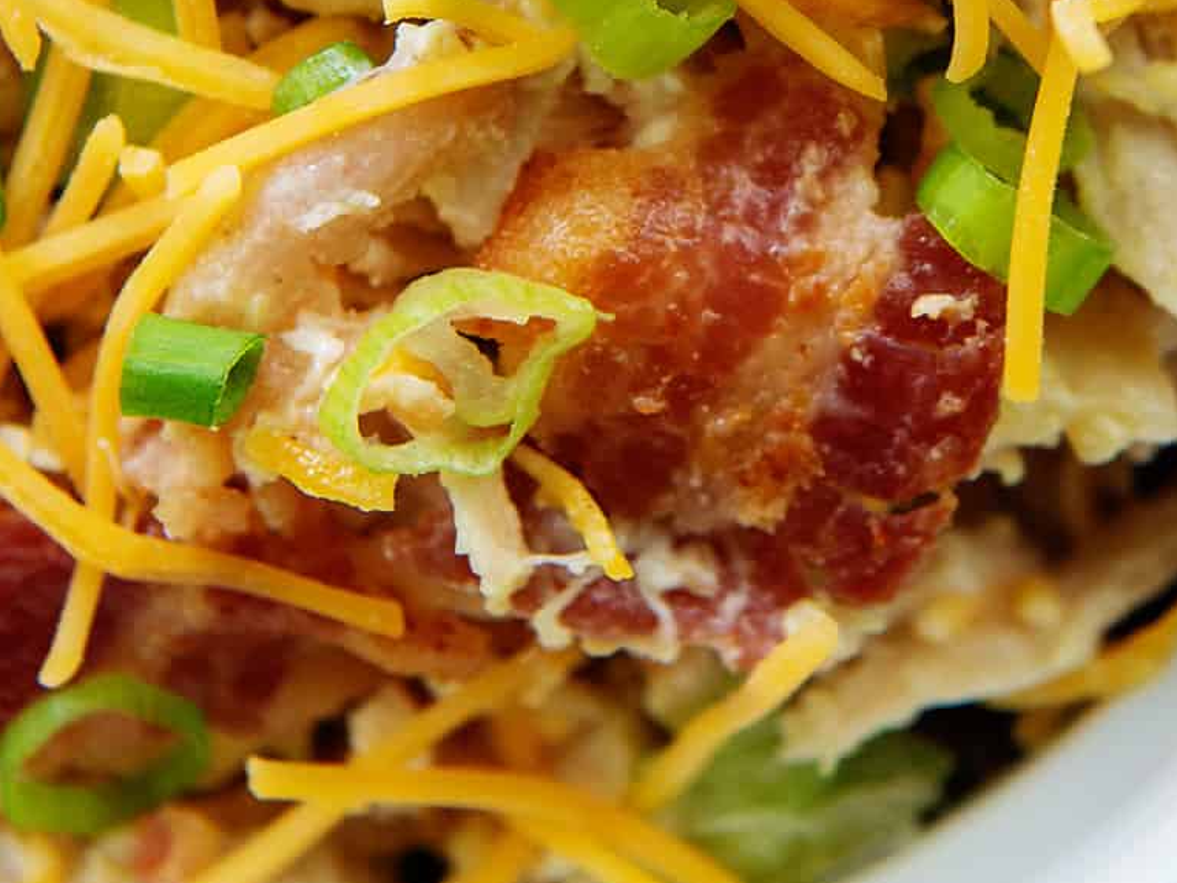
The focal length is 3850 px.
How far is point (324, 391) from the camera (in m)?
0.210
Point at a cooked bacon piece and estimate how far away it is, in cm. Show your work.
Location: (761, 340)
Opposite edges: (661, 145), (883, 595)
Size in pixels = sqrt((883 - 661)^2 + (595 - 145)^2) = 502 px
Real size ≈ 2.8 cm
Distance from the camera = focal length * real size / size in pixels = 3850 * 2.8 / 502 = 21.5 cm
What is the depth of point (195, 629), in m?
0.225
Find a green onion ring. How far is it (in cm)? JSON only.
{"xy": [105, 792], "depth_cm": 23.1}
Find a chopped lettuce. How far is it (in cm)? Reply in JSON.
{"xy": [795, 820], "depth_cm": 24.0}
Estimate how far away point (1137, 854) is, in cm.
22.4
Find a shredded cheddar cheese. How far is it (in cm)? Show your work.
Location: (108, 392)
Opposite edges: (48, 686), (209, 175)
Size in pixels = sqrt((209 - 48)^2 + (686 - 175)^2) = 536 px
Real size ≈ 2.9 cm
Distance from the camera = focal length * real size / size in pixels = 3850 * 2.9 / 536 = 20.8 cm
